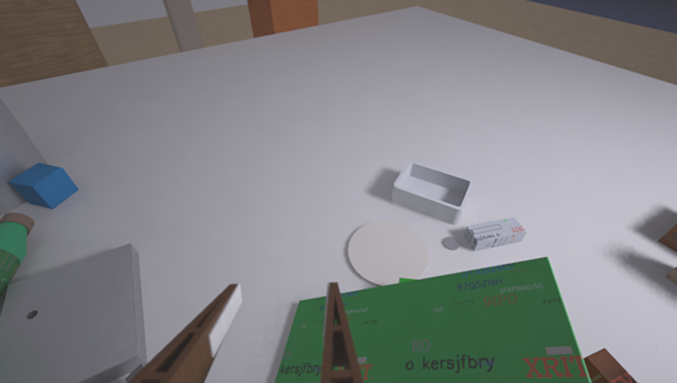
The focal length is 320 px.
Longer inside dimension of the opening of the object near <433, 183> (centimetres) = 8.3
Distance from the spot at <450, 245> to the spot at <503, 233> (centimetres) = 6.1
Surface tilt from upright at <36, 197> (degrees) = 0
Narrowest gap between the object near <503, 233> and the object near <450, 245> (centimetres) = 1.1
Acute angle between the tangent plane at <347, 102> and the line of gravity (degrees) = 90
